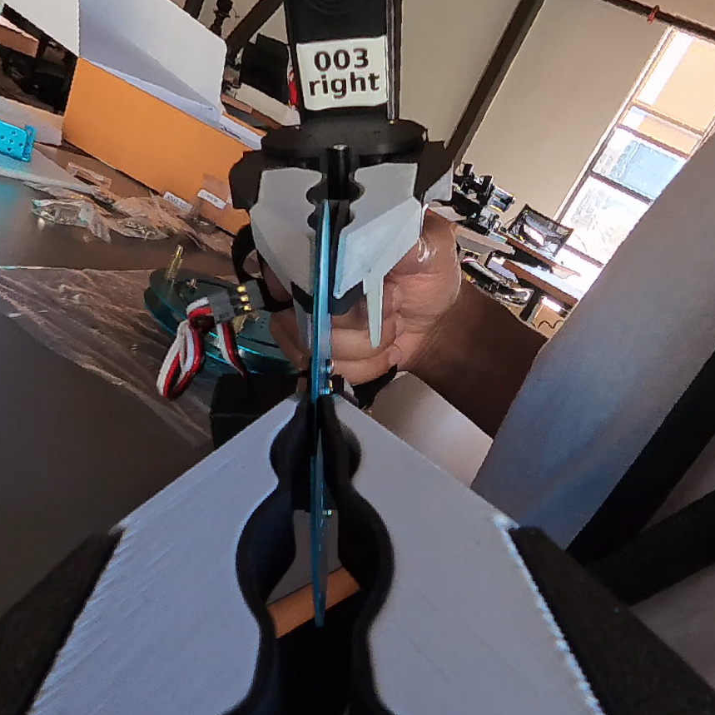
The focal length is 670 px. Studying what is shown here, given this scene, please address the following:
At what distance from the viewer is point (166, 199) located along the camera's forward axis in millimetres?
725

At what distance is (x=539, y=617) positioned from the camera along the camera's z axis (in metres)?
0.079

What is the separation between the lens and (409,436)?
1.507ft

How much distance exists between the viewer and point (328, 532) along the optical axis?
11.58 inches

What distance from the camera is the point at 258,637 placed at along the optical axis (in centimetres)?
7.3

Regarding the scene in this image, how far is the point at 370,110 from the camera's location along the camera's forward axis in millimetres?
333

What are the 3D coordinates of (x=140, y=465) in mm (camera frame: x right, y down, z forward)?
(-92, 47, 273)

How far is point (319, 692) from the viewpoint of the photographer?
0.253 metres

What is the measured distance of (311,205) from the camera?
0.808 feet
